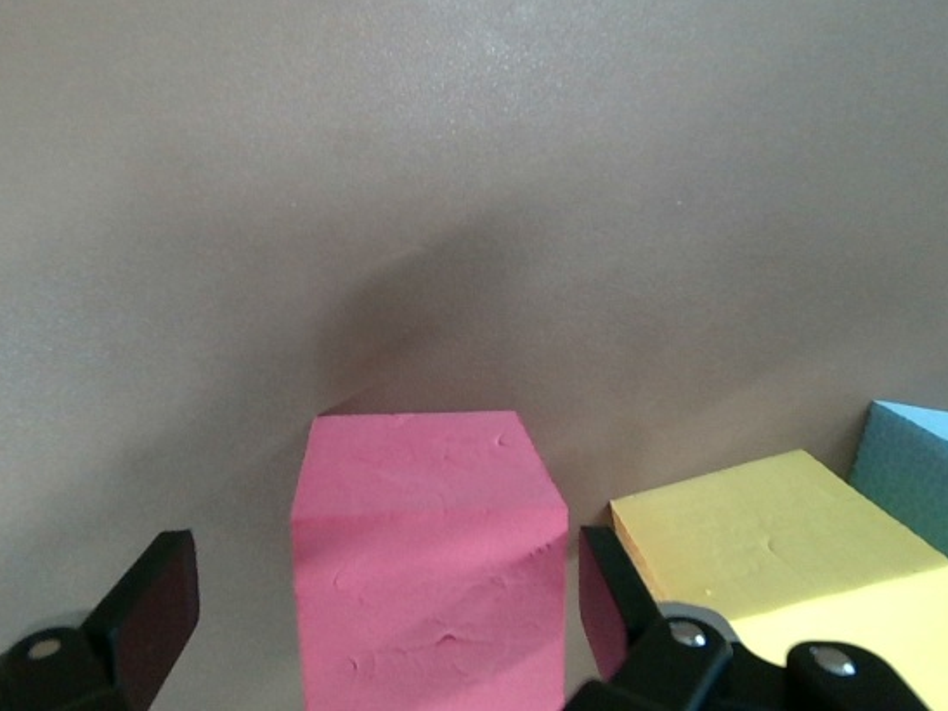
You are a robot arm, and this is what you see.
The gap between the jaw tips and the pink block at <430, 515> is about 3.2 cm.
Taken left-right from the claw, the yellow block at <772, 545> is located 10.1 cm right.
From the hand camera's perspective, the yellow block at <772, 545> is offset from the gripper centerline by 0.7 cm down.
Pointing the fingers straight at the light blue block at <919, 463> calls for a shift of 14.8 cm right and 1.0 cm up.
